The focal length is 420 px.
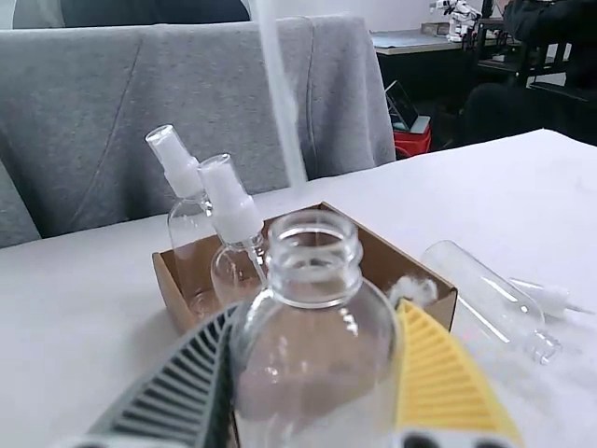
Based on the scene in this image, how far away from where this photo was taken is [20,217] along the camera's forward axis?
48.2 cm

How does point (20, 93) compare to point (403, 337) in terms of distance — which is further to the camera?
point (20, 93)

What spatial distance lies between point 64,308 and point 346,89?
0.430 meters

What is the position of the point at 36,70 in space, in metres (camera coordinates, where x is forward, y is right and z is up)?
(0.427, -0.268, 0.156)

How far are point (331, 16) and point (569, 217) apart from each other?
1.184ft

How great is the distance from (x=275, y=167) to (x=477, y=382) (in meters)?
0.509

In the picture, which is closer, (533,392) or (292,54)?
(533,392)

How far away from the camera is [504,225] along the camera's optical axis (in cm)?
43.1

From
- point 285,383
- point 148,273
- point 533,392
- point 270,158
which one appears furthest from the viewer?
point 270,158

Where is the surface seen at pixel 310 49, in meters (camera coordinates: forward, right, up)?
(0.536, 0.011, 0.221)

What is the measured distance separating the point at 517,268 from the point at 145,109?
41.5 centimetres

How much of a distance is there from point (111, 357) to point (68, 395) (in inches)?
1.44

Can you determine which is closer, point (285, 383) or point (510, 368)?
point (285, 383)

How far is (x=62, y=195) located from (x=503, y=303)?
480 mm

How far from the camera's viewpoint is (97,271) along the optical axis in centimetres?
42.6

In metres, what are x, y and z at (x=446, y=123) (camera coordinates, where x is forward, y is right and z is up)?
(1.761, 0.603, 0.421)

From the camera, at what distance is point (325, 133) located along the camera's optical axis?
2.005ft

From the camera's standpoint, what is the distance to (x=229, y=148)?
53.7cm

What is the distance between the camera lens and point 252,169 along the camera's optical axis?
56.2 cm

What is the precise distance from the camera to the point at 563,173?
0.536 m

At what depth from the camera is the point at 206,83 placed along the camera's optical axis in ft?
1.611

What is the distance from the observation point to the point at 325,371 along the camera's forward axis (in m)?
0.092

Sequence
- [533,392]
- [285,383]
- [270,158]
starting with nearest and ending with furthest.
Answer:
[285,383]
[533,392]
[270,158]
